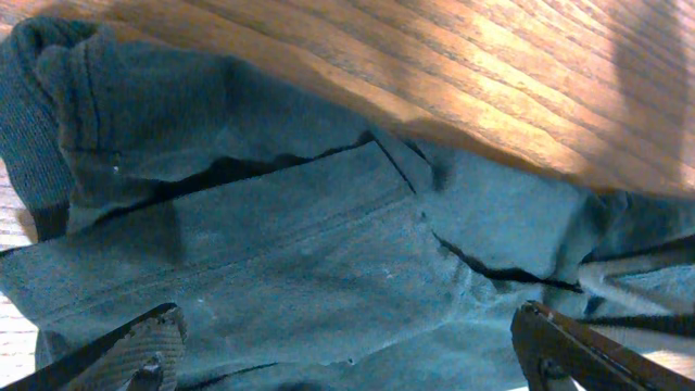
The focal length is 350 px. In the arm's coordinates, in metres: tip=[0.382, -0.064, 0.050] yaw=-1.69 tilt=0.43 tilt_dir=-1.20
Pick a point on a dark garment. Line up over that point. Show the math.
Dark garment: pixel (321, 234)
Where the gripper would land: (303, 256)
Gap right in the picture ≈ 0.007 m
Gap up in the picture ≈ 0.009 m
Picture right, in the arm's axes = (cos(yaw), sin(yaw)) = (cos(-1.69), sin(-1.69)) = (-0.119, -0.993)
Picture up, in the arm's axes = (-sin(yaw), cos(yaw)) = (0.993, -0.119)
Move = gap right × picture right + gap up × picture up = 0.007 × (-0.119, -0.993) + 0.009 × (0.993, -0.119) = (0.008, -0.008) m
Goal = tip + move = (0.382, -0.064) + (0.008, -0.008) = (0.390, -0.072) m
Distance to move = √(0.008² + (-0.008)²) = 0.011 m
Already lined up (within 0.02 m)? 0.011 < 0.02, so yes
